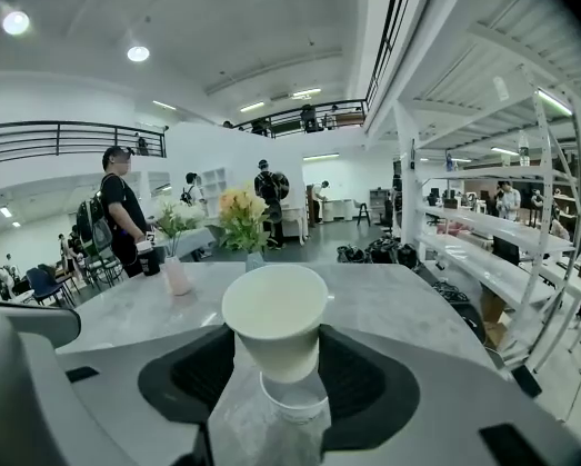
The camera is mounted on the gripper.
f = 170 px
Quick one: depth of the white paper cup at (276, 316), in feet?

0.3 ft.

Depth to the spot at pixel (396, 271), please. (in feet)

1.6 ft.

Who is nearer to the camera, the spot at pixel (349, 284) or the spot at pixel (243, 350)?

The spot at pixel (243, 350).

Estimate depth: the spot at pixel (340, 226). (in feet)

15.6 ft.

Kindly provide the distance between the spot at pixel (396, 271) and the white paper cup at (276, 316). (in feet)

1.8 ft.

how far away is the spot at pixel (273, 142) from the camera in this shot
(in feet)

11.8 ft.

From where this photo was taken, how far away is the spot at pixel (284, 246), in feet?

11.0 ft.

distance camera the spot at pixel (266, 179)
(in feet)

9.9 ft.

